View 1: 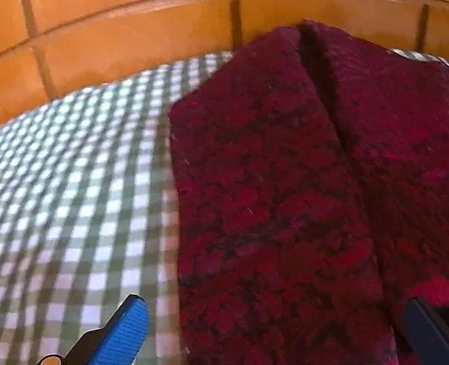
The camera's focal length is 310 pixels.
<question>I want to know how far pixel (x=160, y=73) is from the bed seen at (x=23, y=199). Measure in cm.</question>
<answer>30.9</answer>
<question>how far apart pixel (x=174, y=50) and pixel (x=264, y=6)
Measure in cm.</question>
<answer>18.3</answer>
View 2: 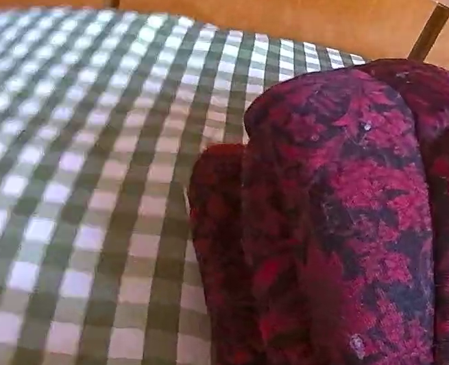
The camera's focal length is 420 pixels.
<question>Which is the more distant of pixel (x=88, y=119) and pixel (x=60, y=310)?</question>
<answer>pixel (x=88, y=119)</answer>
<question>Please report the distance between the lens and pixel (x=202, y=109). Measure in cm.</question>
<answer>33.1</answer>
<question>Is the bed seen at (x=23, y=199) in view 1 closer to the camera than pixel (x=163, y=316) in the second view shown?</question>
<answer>No</answer>
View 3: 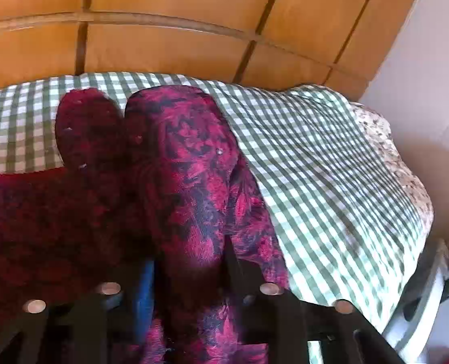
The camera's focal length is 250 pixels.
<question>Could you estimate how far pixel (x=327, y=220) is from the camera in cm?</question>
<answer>38.4</answer>
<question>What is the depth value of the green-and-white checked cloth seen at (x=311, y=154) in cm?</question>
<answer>51.3</answer>
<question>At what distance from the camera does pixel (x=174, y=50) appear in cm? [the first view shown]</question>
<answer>55.1</answer>
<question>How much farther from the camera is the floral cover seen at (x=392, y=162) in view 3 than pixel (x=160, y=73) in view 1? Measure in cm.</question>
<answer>20.8</answer>
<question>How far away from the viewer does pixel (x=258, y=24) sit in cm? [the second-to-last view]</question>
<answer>49.8</answer>
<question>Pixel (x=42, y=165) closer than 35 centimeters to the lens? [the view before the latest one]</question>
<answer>Yes</answer>
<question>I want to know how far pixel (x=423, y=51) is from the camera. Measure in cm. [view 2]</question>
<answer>49.1</answer>
